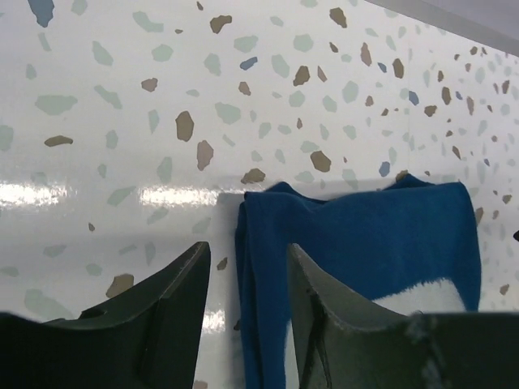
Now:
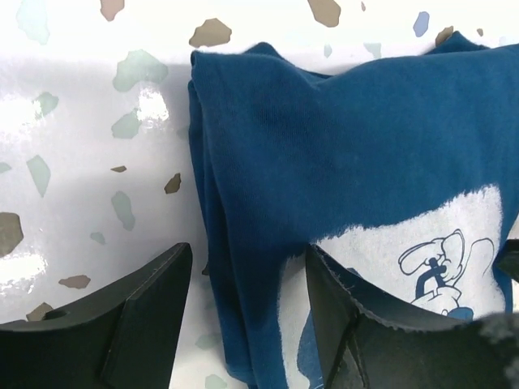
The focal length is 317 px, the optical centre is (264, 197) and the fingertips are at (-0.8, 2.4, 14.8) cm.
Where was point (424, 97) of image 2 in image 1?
[381, 217]
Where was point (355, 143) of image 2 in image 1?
[337, 245]
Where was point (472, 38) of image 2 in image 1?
[421, 177]
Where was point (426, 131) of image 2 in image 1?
[385, 239]
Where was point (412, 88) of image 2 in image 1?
[372, 212]
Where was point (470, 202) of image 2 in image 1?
[428, 290]
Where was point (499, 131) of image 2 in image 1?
[442, 240]
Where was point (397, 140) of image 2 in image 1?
[365, 244]
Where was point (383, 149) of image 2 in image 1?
[355, 249]
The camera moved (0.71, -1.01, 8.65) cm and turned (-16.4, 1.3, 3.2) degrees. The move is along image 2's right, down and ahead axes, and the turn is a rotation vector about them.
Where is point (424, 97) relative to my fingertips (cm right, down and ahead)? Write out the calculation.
Same point in image 1: (381, 217)
Lens distortion: small
Corrected for the turn = (381, 217) rotated by (16.4, -1.3, -3.2) degrees = (374, 119)
Disparity in x = 374 − 424 = -50 px
Pixels from centre = 374 − 264 = 110 px
Depth = (focal length × move right − pixels from centre × move ahead) ÷ disparity = (317 × 0.71 − 110 × 8.65) ÷ (-50) = (225.07 − 951.5) ÷ (-50) = -726.43 ÷ (-50) = 14.5 cm
Right of the camera = (x − centre x) × depth ÷ focal length = (424 − 264) × 14.5 ÷ 317 = 7.3 cm
Down from the camera = (y − centre y) × depth ÷ focal length = (97 − 197) × 14.5 ÷ 317 = -4.6 cm
From the fingertips = (right, down, depth) − fingertips = (7.3, -4.6, 14.5) − (-0.8, 2.4, 14.8) = (8.1, -7.0, -0.3) cm
Between the fingers? no
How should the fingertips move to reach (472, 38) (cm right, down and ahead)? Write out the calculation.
Same point in image 1: (421, 177)
Lens distortion: small
Corrected for the turn = (421, 177) rotated by (16.4, -1.3, -3.2) degrees = (418, 73)
Disparity in x = 418 − 472 = -54 px
Pixels from centre = 418 − 264 = 154 px
Depth = (focal length × move right − pixels from centre × move ahead) ÷ disparity = (317 × 0.71 − 154 × 8.65) ÷ (-54) = (225.07 − 1332.1) ÷ (-54) = -1107.03 ÷ (-54) = 20.5 cm
Right of the camera ≈ 13.7 cm
Down from the camera ≈ -10.5 cm
From the fingertips = (right, down, depth) − fingertips = (13.7, -10.5, 20.5) − (-0.8, 2.4, 14.8) = (14.5, -12.9, 5.7) cm
Between the fingers? no
